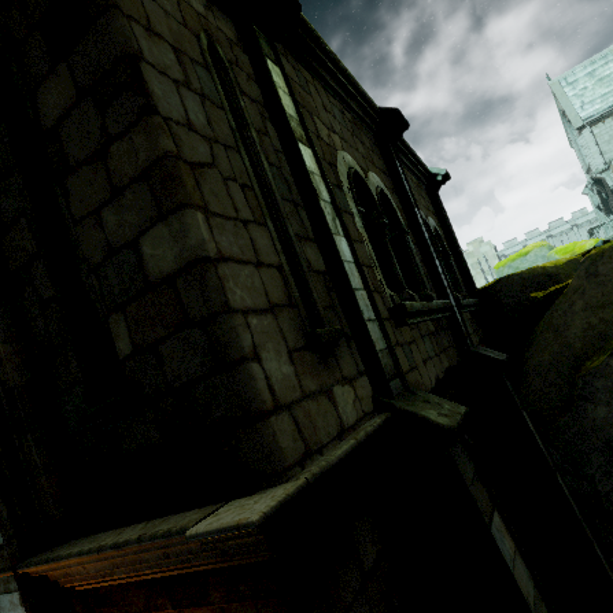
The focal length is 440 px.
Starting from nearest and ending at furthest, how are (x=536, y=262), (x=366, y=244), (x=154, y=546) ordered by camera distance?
(x=154, y=546) → (x=366, y=244) → (x=536, y=262)

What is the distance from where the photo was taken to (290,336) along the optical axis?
290 centimetres

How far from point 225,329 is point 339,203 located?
252 cm

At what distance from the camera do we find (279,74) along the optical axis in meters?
4.55

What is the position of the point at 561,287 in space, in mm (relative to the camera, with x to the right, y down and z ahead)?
(5379, -375, 9171)

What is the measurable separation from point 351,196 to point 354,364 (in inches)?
85.6

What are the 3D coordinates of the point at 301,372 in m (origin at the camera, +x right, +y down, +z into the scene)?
(-0.03, 0.44, 2.84)

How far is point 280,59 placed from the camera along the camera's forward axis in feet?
15.3

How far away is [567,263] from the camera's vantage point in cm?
1037

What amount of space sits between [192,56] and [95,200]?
4.31ft

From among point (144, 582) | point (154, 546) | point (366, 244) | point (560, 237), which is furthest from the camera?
point (560, 237)

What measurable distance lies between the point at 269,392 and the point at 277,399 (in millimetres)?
75

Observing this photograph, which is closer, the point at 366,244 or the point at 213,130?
the point at 213,130

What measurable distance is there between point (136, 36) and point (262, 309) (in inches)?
69.8

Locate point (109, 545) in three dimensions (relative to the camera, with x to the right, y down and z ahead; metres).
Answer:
(-1.08, 1.32, 2.33)

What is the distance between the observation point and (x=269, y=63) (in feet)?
14.5

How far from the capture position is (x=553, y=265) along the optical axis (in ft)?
33.9

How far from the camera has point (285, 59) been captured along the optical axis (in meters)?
4.85

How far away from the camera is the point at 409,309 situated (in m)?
4.48

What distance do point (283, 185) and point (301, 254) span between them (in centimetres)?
67

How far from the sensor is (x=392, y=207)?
6692 millimetres

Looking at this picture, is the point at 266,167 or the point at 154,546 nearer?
the point at 154,546

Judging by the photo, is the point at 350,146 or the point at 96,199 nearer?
the point at 96,199
